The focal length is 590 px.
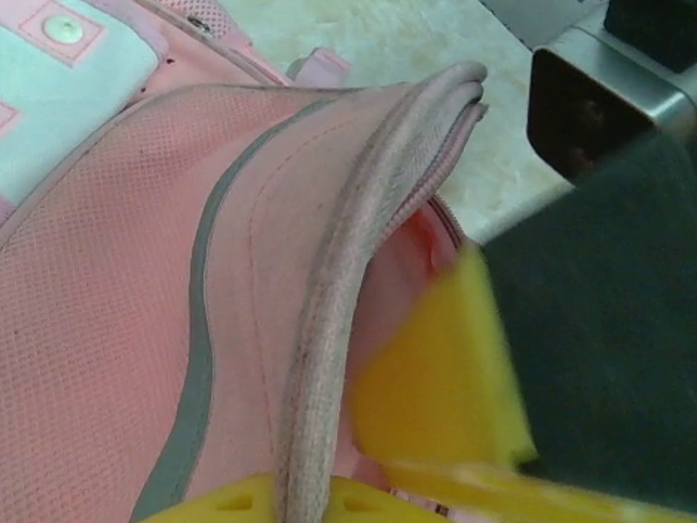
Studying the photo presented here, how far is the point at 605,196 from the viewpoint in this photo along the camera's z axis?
0.300 ft

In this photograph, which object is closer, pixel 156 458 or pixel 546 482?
pixel 546 482

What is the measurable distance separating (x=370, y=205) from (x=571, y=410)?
0.133 ft

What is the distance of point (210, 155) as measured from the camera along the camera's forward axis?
228 millimetres

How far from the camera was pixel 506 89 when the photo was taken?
0.54 meters

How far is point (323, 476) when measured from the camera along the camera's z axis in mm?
77

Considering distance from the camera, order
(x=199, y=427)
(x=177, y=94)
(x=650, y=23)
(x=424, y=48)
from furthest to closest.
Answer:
(x=424, y=48) → (x=177, y=94) → (x=199, y=427) → (x=650, y=23)

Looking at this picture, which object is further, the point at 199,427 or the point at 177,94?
the point at 177,94

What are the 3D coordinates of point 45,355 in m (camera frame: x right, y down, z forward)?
(-0.086, 0.027, 0.157)

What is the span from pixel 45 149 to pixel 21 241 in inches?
1.72

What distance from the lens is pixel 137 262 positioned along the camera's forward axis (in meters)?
0.19

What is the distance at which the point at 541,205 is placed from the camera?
0.09 metres

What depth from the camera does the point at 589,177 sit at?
0.09 metres

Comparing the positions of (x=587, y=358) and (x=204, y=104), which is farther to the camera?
(x=204, y=104)

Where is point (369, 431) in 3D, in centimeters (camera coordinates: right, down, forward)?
(0.4, 3.0, 10.3)

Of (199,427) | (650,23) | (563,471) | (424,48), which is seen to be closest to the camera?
(563,471)

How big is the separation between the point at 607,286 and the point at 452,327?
0.02 meters

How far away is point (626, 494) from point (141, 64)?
24.0 cm

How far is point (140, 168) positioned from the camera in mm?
209

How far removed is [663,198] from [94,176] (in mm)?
174

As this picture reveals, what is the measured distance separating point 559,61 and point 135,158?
0.14 meters

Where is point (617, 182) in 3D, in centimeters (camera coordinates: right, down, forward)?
(4.0, -1.2, 9.2)

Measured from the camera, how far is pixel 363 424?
0.10 meters
